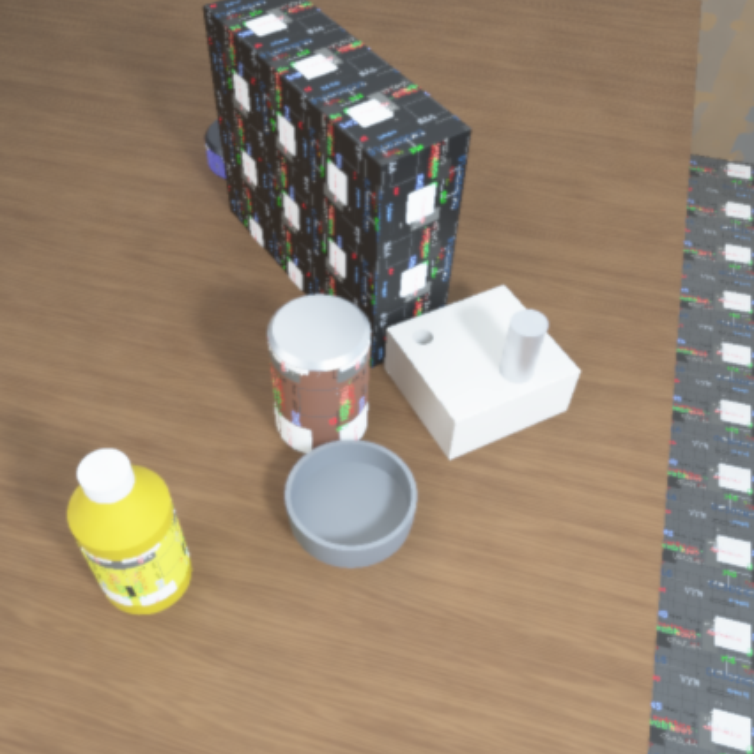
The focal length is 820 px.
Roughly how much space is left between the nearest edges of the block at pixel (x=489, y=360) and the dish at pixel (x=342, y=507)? Approximately 2 inches
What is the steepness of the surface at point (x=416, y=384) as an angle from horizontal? Approximately 89 degrees
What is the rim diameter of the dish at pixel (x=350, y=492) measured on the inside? Approximately 4 inches
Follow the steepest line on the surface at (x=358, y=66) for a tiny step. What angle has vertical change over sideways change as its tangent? Approximately 0 degrees
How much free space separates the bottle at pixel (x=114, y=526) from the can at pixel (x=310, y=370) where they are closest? Approximately 5 inches
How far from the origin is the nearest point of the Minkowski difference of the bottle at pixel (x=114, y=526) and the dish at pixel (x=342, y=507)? Approximately 3 inches
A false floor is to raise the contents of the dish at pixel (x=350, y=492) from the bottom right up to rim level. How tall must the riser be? Approximately 1 inch
